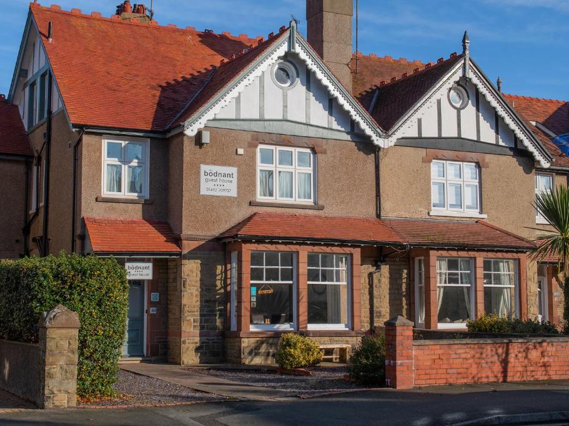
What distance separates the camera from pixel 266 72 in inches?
832

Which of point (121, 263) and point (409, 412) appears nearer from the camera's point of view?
point (409, 412)

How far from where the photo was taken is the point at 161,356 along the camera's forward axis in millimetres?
20373

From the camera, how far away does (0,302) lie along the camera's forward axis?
15.0 metres

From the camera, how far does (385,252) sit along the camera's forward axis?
72.6ft

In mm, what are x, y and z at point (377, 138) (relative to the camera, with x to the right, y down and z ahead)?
(2569, -2069, 22297)

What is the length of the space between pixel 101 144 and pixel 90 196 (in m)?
1.35

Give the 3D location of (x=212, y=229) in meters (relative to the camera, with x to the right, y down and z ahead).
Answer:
(-1.81, 0.41, 20.32)

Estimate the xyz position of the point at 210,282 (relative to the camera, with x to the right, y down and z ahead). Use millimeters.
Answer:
(-1845, 1736, 20193)

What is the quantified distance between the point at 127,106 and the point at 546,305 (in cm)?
1512

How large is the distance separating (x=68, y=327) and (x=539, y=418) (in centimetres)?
743

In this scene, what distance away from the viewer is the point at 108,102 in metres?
20.9

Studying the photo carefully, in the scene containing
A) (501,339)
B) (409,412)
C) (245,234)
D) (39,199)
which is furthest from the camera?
(39,199)

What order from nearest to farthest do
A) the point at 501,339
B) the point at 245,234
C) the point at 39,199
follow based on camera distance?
the point at 501,339 → the point at 245,234 → the point at 39,199

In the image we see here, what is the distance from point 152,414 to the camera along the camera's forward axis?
12.0 metres

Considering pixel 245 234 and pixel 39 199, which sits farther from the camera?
pixel 39 199

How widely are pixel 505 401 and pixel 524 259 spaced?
390 inches

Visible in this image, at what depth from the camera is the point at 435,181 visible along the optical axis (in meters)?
23.6

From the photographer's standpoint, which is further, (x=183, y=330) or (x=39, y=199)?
(x=39, y=199)

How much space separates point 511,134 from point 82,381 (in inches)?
633

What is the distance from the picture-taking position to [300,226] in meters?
20.6

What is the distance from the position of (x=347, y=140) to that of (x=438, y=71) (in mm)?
3715

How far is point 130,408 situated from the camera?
12.5 metres
